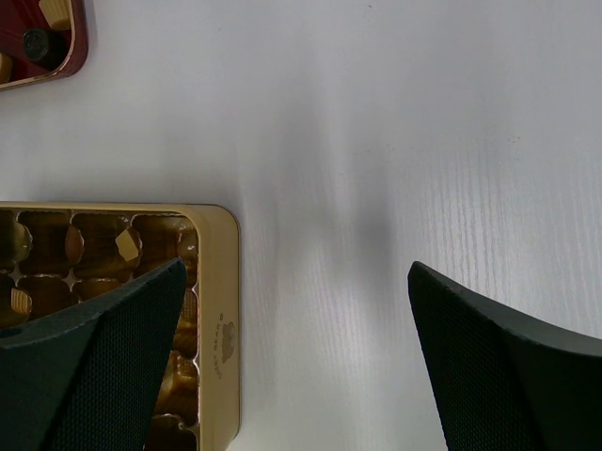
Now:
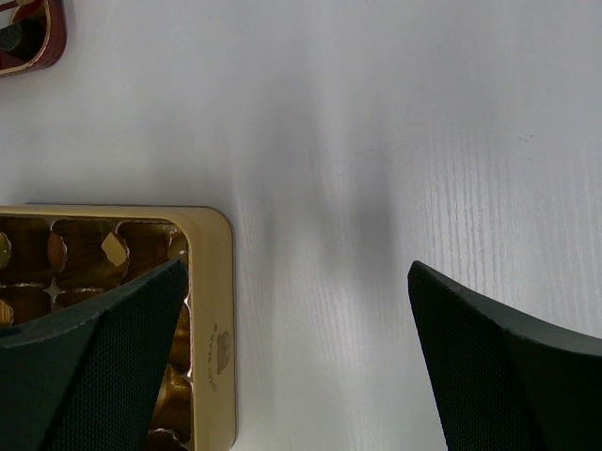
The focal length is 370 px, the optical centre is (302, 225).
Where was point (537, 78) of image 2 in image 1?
[523, 84]
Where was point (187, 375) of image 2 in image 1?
[194, 359]
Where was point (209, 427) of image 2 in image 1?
[214, 413]
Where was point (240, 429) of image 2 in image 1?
[243, 420]
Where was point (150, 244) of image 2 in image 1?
[162, 238]
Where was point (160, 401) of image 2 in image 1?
[166, 391]
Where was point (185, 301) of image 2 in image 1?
[193, 290]
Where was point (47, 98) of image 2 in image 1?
[68, 104]
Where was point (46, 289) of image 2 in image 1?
[64, 279]
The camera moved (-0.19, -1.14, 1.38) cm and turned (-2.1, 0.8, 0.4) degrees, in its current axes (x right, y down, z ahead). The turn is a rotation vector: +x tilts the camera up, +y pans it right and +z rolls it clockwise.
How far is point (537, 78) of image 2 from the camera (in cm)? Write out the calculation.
In image 1: (523, 84)
Lens distortion: small
With the camera's turn undone = (523, 84) rotated by (2.1, -0.8, -0.4) degrees = (518, 68)
Parallax in x = 518 - 537 = -19 px
Pixels from centre = 518 - 302 = 216 px
Depth = (focal length * move right - pixels from centre * move ahead) / parallax = (370 * (-0.19) - 216 * 1.38) / (-19) = (-70.3 - 298.08) / (-19) = -368.38 / (-19) = 19.4 cm
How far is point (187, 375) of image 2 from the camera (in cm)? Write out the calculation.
In image 1: (194, 359)
Lens distortion: small
With the camera's turn undone = (194, 359) rotated by (2.1, -0.8, -0.4) degrees = (191, 345)
Parallax in y = 345 - 375 = -30 px
Pixels from centre = 345 - 225 = 120 px
Depth = (focal length * move down - pixels from centre * move ahead) / parallax = (370 * (-1.14) - 120 * 1.38) / (-30) = (-421.8 - 165.6) / (-30) = -587.4 / (-30) = 19.6 cm
